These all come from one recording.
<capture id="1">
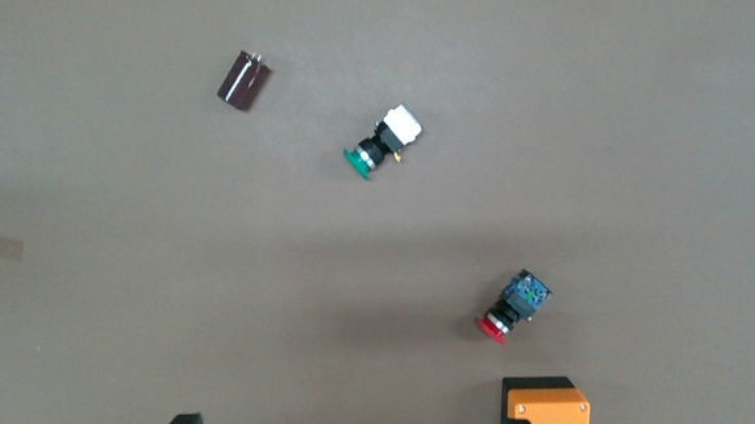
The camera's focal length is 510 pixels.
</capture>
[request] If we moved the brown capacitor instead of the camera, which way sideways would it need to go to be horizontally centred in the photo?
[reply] right
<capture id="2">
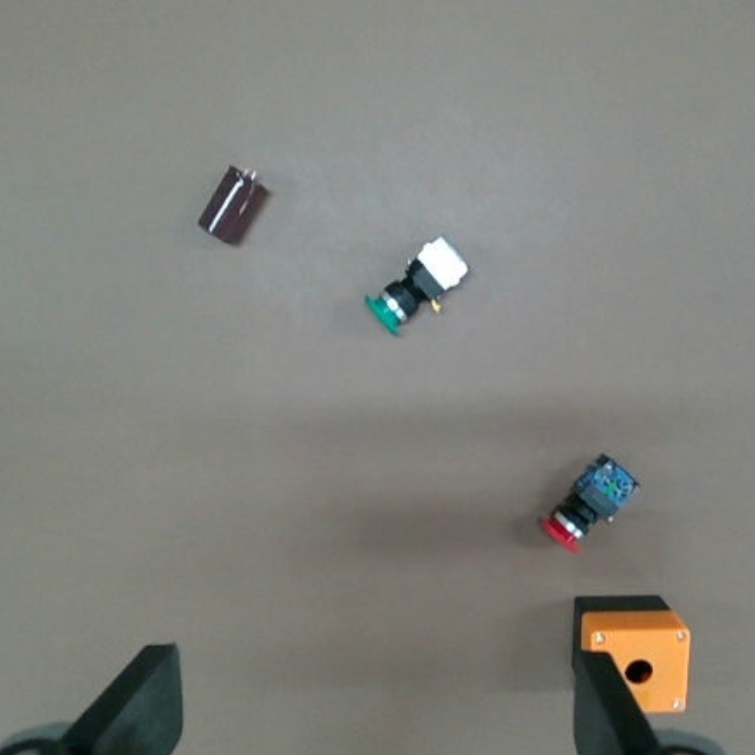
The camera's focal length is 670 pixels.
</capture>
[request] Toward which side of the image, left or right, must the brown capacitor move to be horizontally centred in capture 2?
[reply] right
